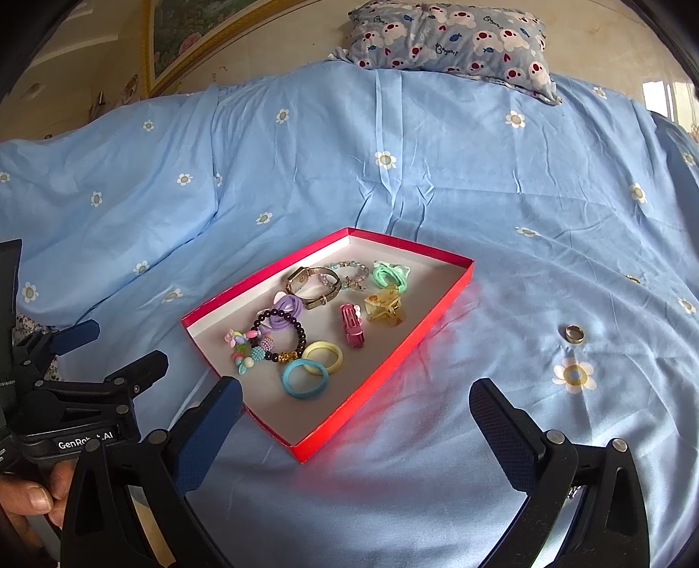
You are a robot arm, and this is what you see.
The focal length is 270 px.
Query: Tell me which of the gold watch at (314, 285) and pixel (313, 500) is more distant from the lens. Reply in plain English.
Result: Between the gold watch at (314, 285) and pixel (313, 500), the greater distance from the camera belongs to the gold watch at (314, 285).
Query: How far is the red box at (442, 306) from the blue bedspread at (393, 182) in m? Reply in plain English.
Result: The actual distance between the red box at (442, 306) and the blue bedspread at (393, 182) is close to 0.372 m.
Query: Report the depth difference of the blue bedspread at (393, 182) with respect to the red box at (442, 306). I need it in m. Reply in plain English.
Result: With the red box at (442, 306) set to zero depth, the blue bedspread at (393, 182) sits at 0.289 m.
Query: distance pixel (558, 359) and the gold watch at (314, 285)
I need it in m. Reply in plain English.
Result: The distance from pixel (558, 359) to the gold watch at (314, 285) is 0.289 m.
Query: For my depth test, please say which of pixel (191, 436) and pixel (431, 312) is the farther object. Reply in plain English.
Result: Between pixel (191, 436) and pixel (431, 312), the object deeper in the scene is pixel (431, 312).
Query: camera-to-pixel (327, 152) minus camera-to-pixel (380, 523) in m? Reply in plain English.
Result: The depth of pixel (327, 152) exceeds that of pixel (380, 523) by 0.488 m.
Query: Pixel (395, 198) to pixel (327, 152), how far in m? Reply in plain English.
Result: distance from pixel (395, 198) to pixel (327, 152) is roughly 0.205 m
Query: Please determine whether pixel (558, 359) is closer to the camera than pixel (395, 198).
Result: Yes.
